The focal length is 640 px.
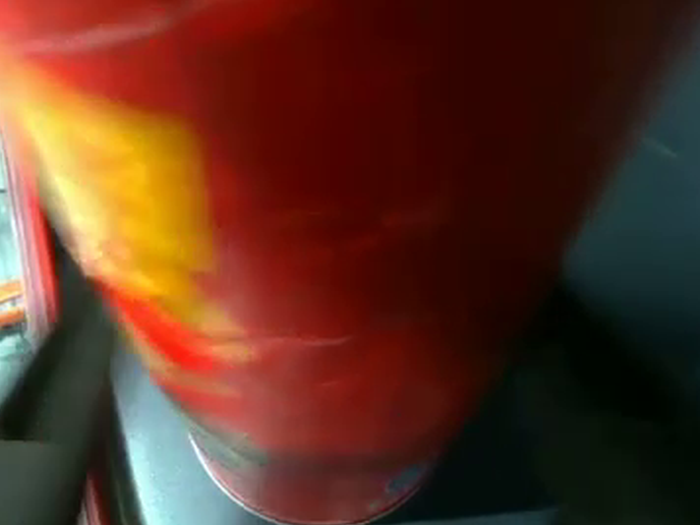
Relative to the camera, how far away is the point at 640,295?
0.212 meters

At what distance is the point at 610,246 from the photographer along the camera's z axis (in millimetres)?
221

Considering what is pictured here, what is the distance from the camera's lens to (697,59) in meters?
0.261

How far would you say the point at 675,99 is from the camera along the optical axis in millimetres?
252

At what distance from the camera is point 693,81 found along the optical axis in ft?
0.842

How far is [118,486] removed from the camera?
0.564 ft

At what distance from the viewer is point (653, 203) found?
0.229 meters

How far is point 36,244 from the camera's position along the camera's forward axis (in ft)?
0.653
